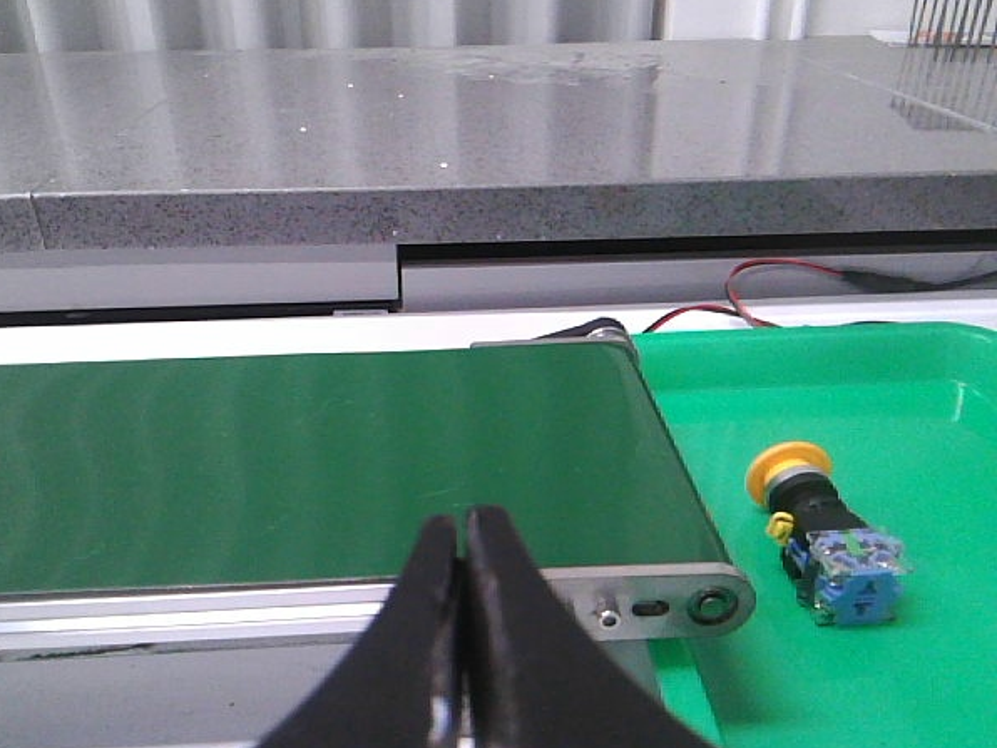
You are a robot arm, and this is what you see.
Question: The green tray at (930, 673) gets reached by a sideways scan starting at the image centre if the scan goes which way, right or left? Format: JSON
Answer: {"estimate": "right"}

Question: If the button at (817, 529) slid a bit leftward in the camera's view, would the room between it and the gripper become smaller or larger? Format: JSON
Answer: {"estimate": "smaller"}

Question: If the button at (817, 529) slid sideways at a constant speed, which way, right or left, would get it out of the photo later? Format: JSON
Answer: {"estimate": "left"}

